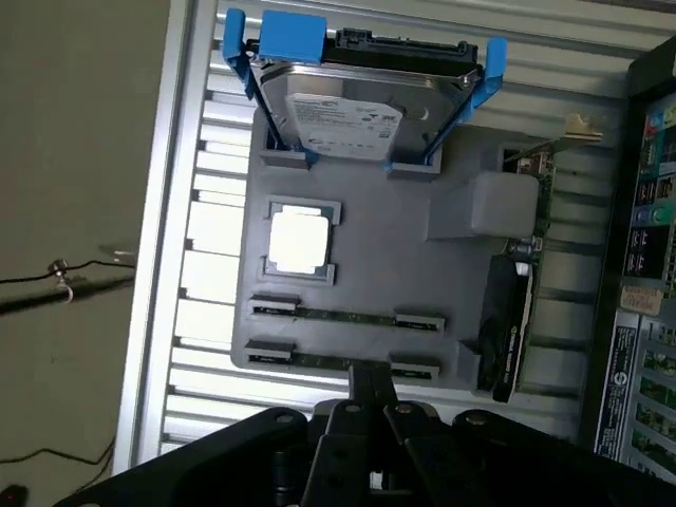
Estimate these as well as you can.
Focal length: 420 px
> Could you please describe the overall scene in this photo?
A grey fixture plate holding several computer parts, including a hard drive in a bracket, a square metallic chip and two thin green circuit-board sticks, rests on a ribbed metal surface. A black gripper reaches in from the bottom edge, and part of a computer chassis is visible on the right. Thin black cables can be seen on the left against a plain, dull background.
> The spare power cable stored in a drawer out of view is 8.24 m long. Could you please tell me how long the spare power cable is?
It is 8.24 m long.
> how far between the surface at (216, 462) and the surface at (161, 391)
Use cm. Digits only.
28.5
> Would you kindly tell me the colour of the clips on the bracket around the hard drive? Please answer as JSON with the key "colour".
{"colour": "blue"}
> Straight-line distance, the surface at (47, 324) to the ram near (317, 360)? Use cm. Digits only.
117.5
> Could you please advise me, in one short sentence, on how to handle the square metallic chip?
Please hold it gently by its edges and avoid touching the contacts underneath.
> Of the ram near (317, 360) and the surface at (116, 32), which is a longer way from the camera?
surface at (116, 32)
